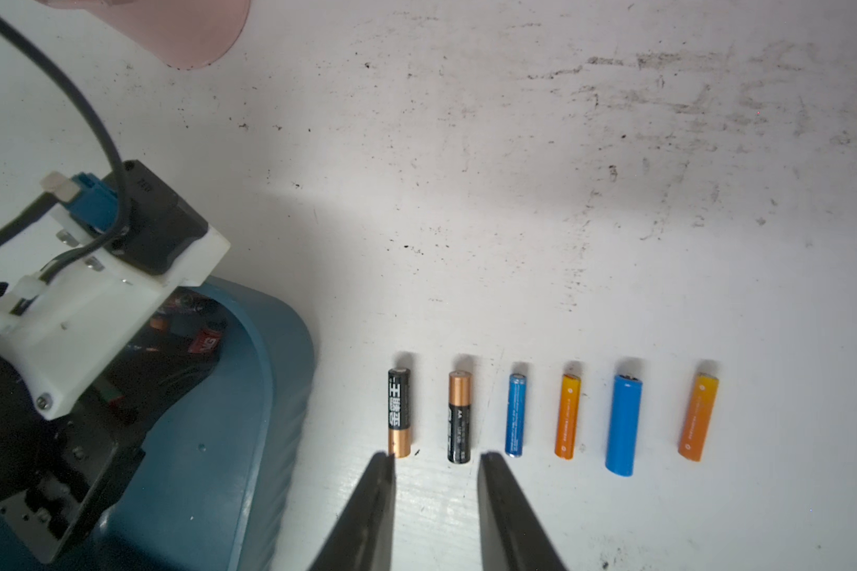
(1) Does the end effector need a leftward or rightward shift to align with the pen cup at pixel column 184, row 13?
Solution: Left
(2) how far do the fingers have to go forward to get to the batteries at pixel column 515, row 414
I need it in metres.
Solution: Around 0.087 metres
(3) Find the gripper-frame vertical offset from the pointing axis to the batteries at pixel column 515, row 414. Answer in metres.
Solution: Down 0.072 metres
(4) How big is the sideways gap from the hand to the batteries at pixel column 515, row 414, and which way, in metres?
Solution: Right 0.050 metres
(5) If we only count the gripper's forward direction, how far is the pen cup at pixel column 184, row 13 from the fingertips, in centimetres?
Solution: Around 19.5 centimetres
